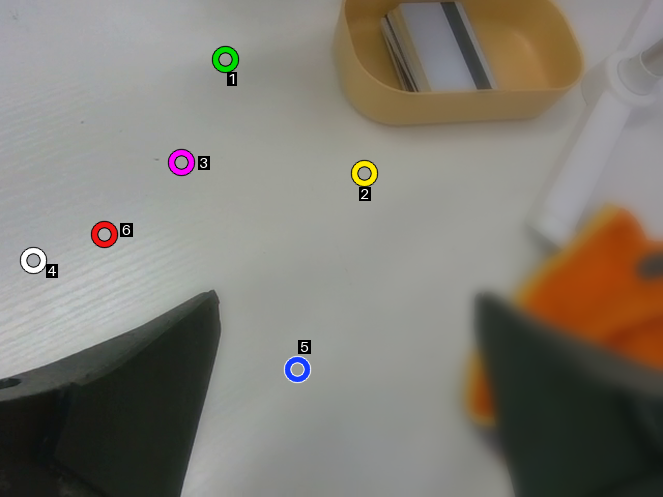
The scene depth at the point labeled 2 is 313 millimeters.
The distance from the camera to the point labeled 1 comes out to 320 millimeters.
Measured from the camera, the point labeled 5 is 261 millimeters away.
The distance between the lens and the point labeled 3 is 288 millimeters.
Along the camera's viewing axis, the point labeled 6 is 264 millimeters out.
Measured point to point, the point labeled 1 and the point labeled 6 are 149 millimeters apart.
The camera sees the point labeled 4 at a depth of 252 millimeters.
